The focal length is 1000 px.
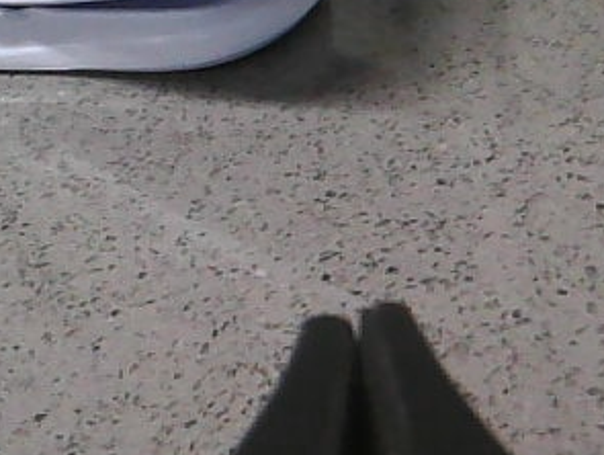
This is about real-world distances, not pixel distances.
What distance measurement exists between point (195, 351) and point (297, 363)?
0.16 metres

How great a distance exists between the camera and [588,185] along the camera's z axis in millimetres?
258

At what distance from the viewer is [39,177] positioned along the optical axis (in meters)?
0.33

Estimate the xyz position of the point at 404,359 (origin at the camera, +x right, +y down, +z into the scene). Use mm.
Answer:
(10, 13, 100)

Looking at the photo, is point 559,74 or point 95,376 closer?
point 95,376

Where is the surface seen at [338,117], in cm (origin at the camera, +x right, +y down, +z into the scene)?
(1.1, -3.4, 31.1)

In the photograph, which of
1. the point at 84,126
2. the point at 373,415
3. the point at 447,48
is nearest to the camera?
the point at 373,415

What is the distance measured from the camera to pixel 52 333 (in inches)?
10.74

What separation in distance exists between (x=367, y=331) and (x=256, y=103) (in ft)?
0.75

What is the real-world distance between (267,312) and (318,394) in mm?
162

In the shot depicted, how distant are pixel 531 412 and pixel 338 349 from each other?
0.397ft

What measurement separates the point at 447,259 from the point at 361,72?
0.10 metres

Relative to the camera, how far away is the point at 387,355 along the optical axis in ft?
0.33

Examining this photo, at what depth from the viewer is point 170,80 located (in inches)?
14.07

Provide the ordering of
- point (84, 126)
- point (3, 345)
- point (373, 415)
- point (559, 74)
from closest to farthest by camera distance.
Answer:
1. point (373, 415)
2. point (3, 345)
3. point (559, 74)
4. point (84, 126)

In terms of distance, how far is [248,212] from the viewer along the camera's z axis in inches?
11.35

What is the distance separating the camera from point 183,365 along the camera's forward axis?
25.1cm

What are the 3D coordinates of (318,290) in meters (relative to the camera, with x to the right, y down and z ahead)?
(0.004, 0.016, 0.257)

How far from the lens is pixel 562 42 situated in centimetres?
30.9

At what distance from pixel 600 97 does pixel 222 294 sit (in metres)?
0.12

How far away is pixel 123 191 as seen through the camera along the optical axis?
12.32 inches

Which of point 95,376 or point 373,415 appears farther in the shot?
point 95,376
